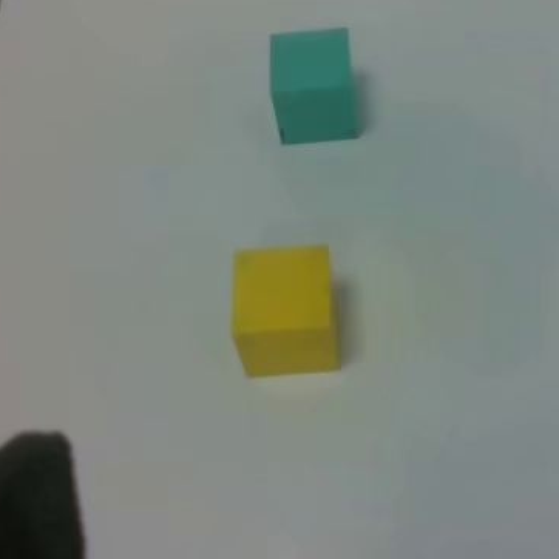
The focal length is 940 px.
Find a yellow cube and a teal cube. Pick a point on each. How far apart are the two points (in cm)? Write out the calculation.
Yellow cube: at (281, 297), depth: about 36.7 cm
Teal cube: at (312, 85), depth: about 43.2 cm
Difference in the image plane: about 9.4 cm
Depth difference = 43.2 - 36.7 = 6.5 cm
Straight-line distance = sqrt(difference in the image plane^2 + depth difference^2) = sqrt(9.4^2 + 6.5^2) = 11.4 cm
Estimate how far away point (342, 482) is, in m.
0.36
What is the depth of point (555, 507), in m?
0.35
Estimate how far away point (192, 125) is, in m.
0.48
